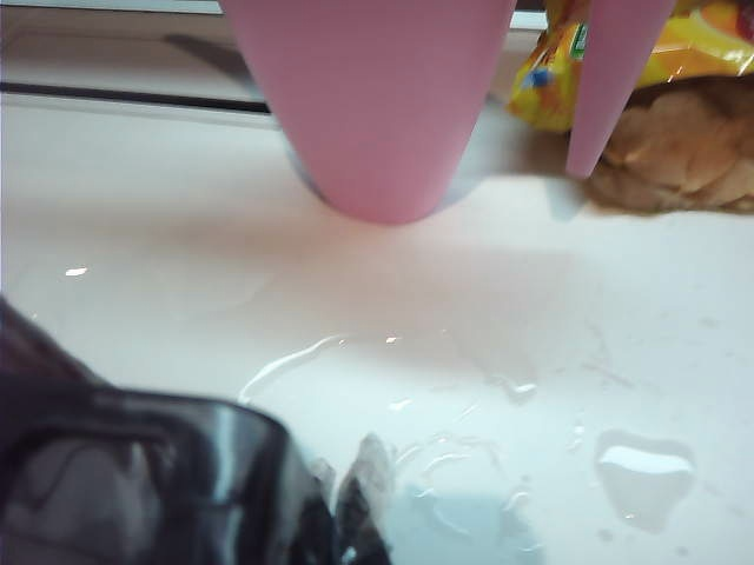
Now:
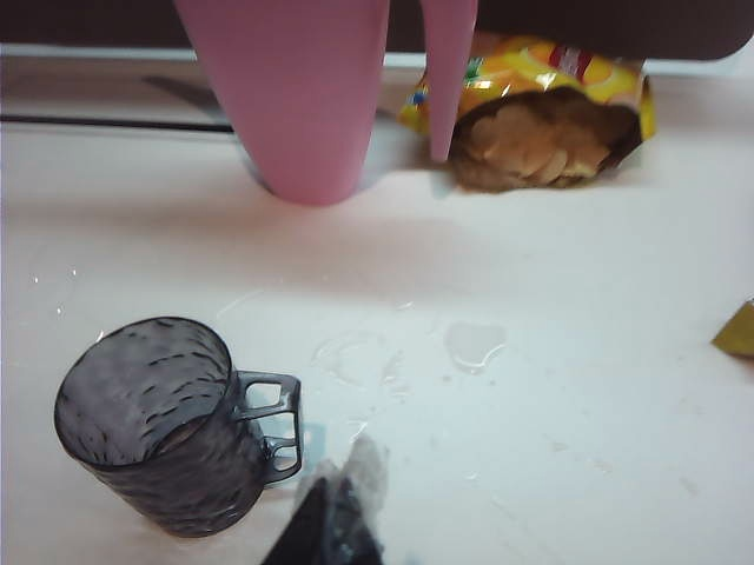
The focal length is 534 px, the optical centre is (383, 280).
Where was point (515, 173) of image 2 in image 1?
[672, 187]
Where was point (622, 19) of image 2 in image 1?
out of view
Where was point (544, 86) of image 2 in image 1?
[739, 69]
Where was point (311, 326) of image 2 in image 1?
[386, 421]
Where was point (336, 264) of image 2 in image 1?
[419, 317]
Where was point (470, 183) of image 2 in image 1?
[606, 198]
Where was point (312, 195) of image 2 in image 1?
[384, 211]
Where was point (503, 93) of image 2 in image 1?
[671, 77]
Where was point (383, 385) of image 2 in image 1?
[504, 539]
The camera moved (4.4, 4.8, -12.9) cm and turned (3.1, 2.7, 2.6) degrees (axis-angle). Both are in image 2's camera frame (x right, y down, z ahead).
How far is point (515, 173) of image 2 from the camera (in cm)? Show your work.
In image 1: (672, 187)
Lens distortion: small
Without the rotation = (672, 187) rotated by (-3.1, -2.7, -2.6) degrees = (634, 206)
Shift in x = 634 - 515 = 119 px
Pixels from centre = 634 - 383 = 251 px
Depth = (focal length * move right - pixels from centre * move ahead) / shift = (534 * 4.4 - 251 * (-12.9)) / 119 = (2349.6 - (-3237.9)) / 119 = 5587.5 / 119 = 47.0 cm
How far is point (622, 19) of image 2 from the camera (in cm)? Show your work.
In image 1: out of view, so can't triangulate
Estimated depth: about 52.2 cm
